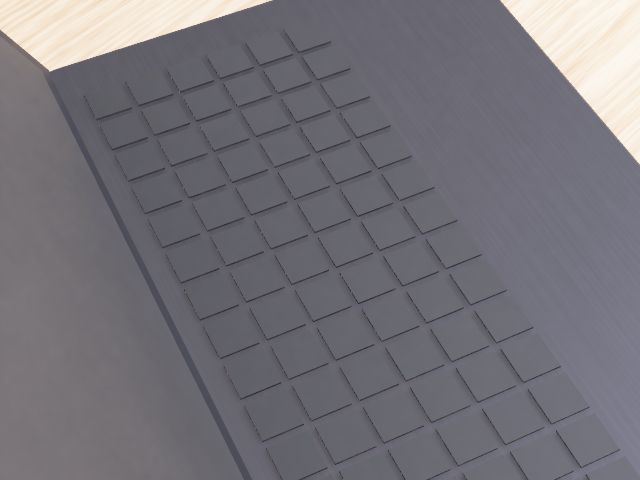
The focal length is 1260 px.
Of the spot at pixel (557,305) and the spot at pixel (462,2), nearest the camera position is the spot at pixel (557,305).
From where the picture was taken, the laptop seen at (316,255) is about 0.492 m away.
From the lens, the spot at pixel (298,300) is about 0.480 m away.
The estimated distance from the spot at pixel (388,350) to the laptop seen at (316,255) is 0.051 m.
